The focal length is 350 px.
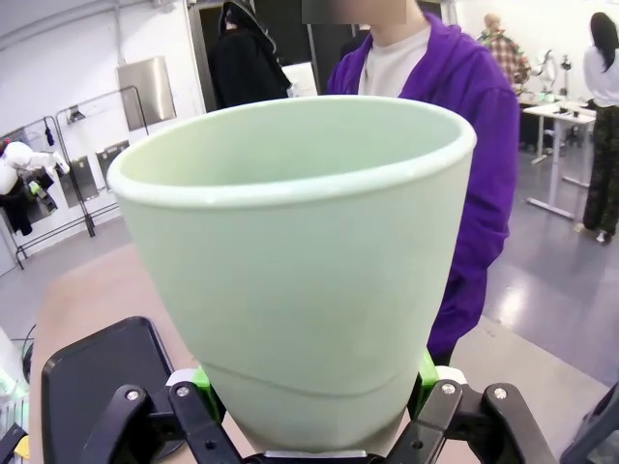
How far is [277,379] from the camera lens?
0.070 metres

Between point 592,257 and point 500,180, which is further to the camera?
point 592,257

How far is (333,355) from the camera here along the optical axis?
0.065 meters

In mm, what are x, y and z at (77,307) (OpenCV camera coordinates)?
(-564, 159, 693)

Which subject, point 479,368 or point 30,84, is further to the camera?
point 30,84

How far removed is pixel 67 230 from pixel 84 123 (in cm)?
122.7

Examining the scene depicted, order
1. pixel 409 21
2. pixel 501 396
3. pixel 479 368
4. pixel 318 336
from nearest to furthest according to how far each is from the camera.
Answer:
1. pixel 318 336
2. pixel 501 396
3. pixel 409 21
4. pixel 479 368

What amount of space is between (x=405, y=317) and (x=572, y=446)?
55.80 inches

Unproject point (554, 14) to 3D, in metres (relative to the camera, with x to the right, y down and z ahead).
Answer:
(2.555, -2.410, 2.524)

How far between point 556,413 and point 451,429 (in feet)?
4.923

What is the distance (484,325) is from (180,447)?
1609 mm

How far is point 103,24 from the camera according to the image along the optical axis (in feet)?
9.187

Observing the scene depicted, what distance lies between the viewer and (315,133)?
11.2 cm

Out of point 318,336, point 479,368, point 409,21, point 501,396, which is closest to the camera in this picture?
point 318,336

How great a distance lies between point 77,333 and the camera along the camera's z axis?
0.602m

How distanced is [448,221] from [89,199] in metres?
4.198

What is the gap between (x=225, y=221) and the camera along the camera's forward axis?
0.048 metres

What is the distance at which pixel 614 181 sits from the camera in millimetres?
1703

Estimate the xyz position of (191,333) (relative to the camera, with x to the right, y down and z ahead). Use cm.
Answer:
(-2.6, 2.0, 7.0)

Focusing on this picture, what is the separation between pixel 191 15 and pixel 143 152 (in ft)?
14.300

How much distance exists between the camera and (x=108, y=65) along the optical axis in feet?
9.889

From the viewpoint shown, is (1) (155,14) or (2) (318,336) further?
(1) (155,14)

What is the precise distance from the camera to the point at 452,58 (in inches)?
18.48
